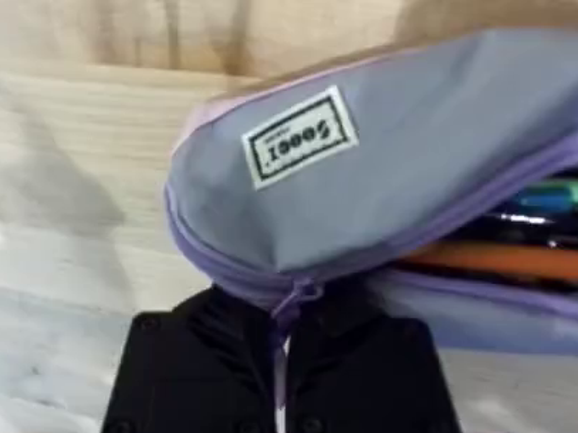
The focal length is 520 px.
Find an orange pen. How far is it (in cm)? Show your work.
Pixel: (524, 263)
Edge pixels: (520, 279), (522, 245)
Size in pixels = sqrt((522 - 520)**2 + (279 - 245)**2) = 34 px
Real size ~ 1.2 cm
Depth = focal length * real size / size in pixels = 520 * 1.2 / 34 = 18.4 cm
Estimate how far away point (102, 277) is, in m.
0.289
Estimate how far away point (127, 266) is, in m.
0.280
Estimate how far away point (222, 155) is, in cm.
19.4
